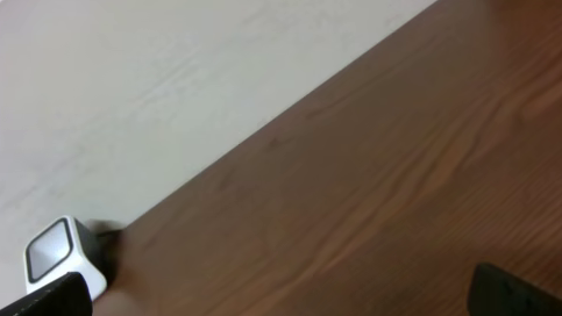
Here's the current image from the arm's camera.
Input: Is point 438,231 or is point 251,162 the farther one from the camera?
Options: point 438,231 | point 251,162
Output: point 251,162
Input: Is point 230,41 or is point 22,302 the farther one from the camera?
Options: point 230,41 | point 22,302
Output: point 230,41
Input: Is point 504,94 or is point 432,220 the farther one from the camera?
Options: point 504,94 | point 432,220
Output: point 504,94
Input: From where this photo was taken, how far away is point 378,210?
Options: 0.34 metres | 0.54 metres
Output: 0.34 metres
